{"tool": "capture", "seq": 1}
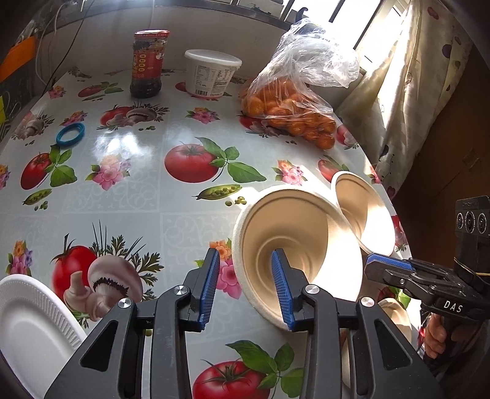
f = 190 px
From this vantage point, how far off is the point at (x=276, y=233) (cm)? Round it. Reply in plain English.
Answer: 19 cm from the camera.
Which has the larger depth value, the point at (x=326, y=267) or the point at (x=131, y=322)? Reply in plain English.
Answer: The point at (x=326, y=267), by depth.
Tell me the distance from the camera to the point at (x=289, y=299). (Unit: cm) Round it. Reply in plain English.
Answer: Depth: 7 cm.
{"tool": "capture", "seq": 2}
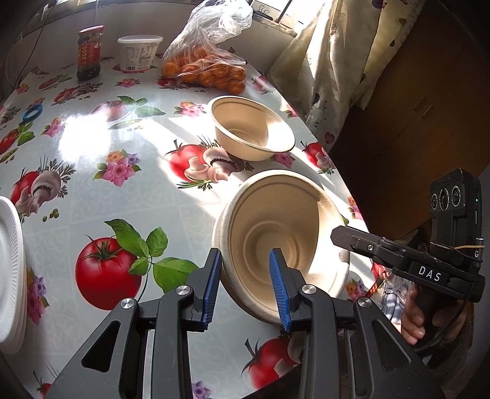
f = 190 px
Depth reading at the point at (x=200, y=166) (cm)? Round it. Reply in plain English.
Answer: Its depth is about 23 cm.
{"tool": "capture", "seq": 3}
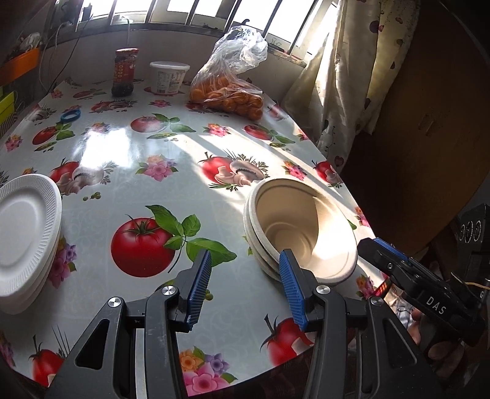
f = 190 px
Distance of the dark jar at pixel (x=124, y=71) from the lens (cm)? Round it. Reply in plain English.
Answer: Somewhere near 31 cm.
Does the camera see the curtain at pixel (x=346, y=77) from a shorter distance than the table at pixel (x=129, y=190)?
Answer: nope
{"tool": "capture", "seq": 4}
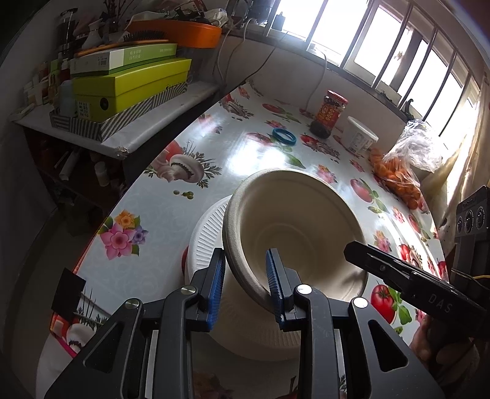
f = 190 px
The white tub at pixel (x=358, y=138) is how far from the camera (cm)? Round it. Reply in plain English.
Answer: Its depth is about 45 cm.
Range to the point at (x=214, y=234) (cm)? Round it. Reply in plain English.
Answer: Maybe 16 cm.
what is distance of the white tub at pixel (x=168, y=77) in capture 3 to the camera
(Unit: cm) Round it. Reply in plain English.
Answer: 38 cm from the camera.
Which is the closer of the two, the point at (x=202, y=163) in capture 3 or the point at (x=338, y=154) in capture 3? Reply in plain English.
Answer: The nearer one is the point at (x=202, y=163) in capture 3.
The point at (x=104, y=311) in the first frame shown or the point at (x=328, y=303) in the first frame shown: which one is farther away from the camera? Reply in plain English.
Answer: The point at (x=104, y=311) in the first frame shown is deeper.
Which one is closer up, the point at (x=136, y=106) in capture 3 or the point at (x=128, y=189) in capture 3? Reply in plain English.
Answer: The point at (x=128, y=189) in capture 3.
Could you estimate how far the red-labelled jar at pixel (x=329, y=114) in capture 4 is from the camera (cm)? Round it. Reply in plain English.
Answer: Close to 42 cm.
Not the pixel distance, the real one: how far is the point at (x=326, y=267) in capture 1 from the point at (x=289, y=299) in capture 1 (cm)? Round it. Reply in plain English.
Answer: Estimated: 13 cm.
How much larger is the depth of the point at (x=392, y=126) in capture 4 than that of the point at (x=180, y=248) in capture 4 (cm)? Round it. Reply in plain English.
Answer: by 34 cm
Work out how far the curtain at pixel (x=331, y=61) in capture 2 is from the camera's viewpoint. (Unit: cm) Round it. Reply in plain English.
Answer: 41 cm, roughly.
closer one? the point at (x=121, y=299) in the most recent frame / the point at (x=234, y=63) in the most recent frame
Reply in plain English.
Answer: The point at (x=121, y=299) in the most recent frame is the nearer one.
